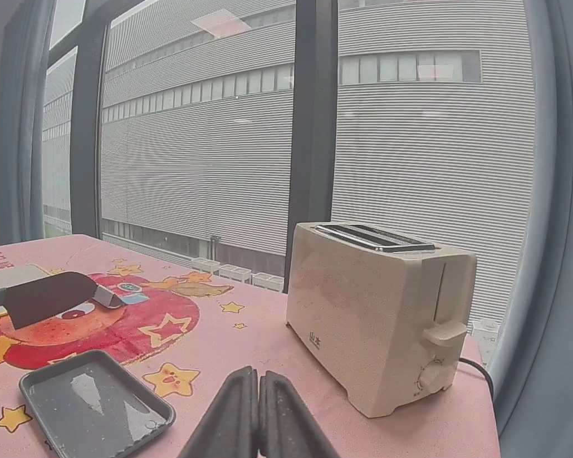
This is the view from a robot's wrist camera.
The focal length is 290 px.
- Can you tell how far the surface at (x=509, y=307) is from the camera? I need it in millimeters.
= 561
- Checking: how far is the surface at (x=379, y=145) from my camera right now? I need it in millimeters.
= 786
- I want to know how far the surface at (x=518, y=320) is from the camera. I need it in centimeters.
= 51.3
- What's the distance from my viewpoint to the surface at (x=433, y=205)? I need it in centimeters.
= 74.2
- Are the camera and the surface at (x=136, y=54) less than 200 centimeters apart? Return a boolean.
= True
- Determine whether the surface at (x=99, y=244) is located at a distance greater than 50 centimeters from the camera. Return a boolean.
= True
